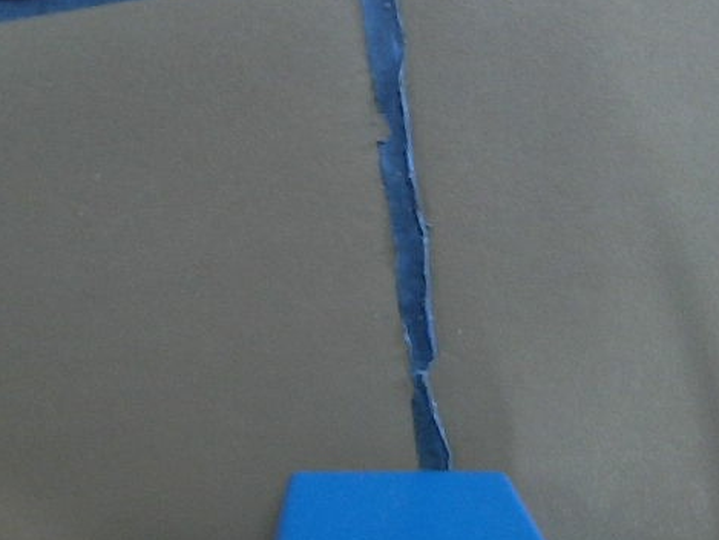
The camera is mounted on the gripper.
Compute the depth of the point at (492, 160) in camera coordinates. I need it in centimeters. Round it. Answer in JSON.
=> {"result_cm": 17}
The point at (476, 310) and the point at (712, 391): distance? I need it in centimeters. Round it. Answer in JSON.
=> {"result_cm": 6}
Can you tell how far the point at (552, 172) is from the camera? I need it in centimeters. Round it. Answer in JSON.
=> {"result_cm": 17}
The point at (213, 401) and the point at (492, 160): distance? I need it in centimeters. Round it. Answer in JSON.
=> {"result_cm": 9}
I need to know: is the point at (327, 128) nearer the camera than the point at (499, 500) is? Answer in JSON.
=> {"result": false}
Does the point at (712, 391) lie beyond 10cm of the camera? Answer in JSON.
=> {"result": true}
Give the depth of the point at (213, 401) relative to the camera. I need it in centimeters. Round it. Answer in JSON.
=> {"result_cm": 18}
